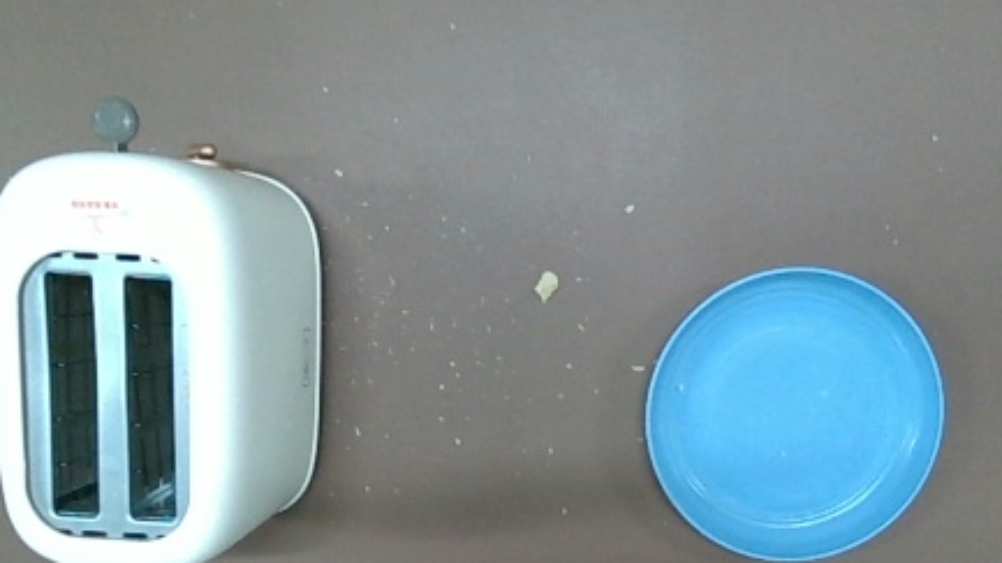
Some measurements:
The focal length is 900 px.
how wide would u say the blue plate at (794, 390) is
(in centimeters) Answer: 20cm
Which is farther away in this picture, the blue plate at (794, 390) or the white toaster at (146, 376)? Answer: the blue plate
